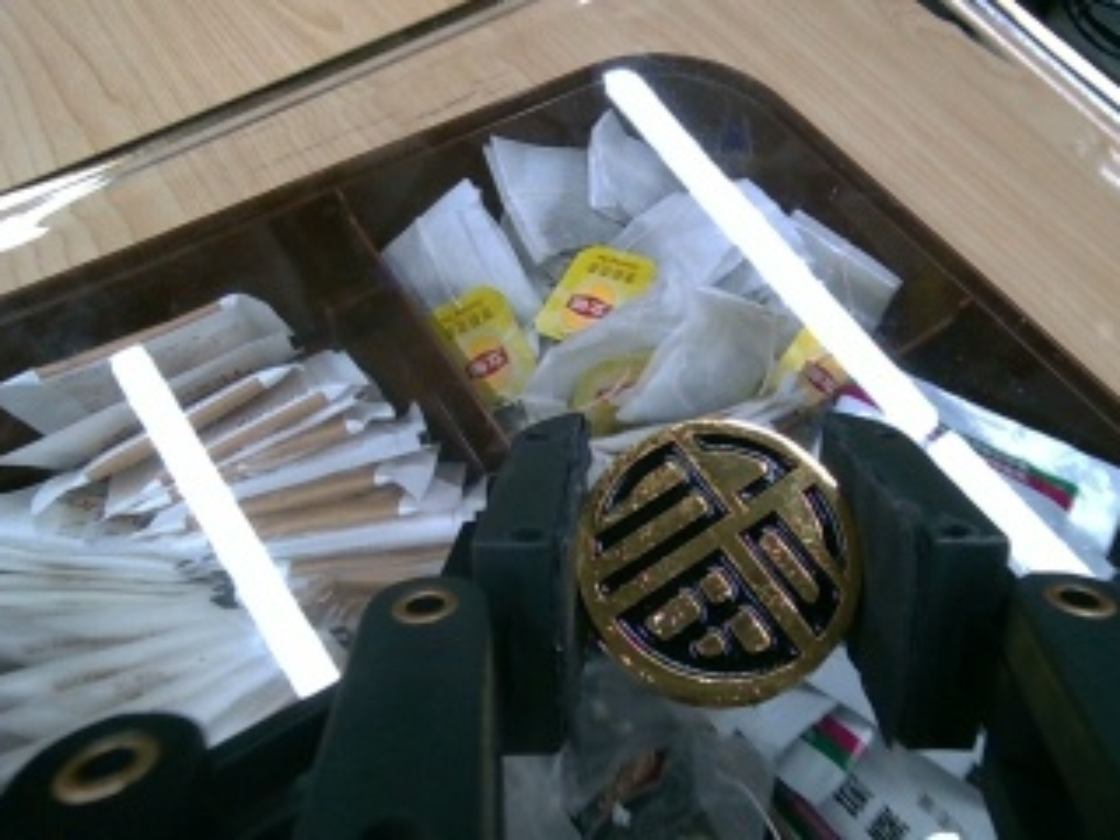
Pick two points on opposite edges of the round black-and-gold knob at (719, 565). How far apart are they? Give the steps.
Actual size ≈ 3.3 cm
Opposite edges: (719, 421), (719, 705)
Size in the image = 705 - 421 = 284 px
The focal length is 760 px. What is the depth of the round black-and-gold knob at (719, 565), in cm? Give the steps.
Depth = focal length * actual size / size in the image = 760 * 3.3 / 284 = 8.8 cm
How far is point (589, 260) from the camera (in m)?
0.22
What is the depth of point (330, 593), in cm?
15.8
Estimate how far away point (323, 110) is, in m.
0.31
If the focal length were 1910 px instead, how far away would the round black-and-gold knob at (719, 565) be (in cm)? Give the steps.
Depth = focal length * actual size / size in the image = 1910 * 3.3 / 284 = 22.2 cm
